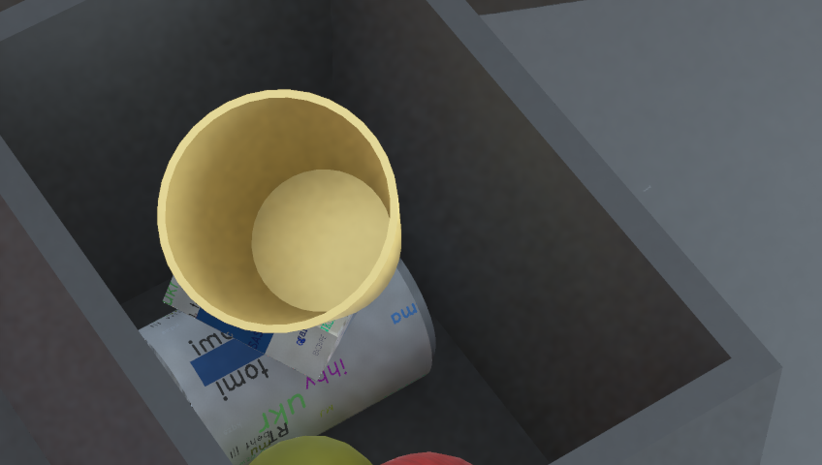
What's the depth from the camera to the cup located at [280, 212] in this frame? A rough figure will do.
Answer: Approximately 104 cm
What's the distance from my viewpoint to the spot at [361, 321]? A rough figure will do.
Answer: Approximately 111 cm
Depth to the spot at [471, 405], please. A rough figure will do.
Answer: Approximately 118 cm
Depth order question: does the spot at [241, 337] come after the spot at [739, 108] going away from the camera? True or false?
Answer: False
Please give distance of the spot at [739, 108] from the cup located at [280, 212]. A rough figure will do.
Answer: Approximately 33 cm
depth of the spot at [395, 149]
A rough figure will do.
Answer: Approximately 114 cm
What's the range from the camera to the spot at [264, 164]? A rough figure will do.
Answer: Approximately 102 cm
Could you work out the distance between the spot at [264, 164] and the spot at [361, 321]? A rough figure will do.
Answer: Approximately 12 cm
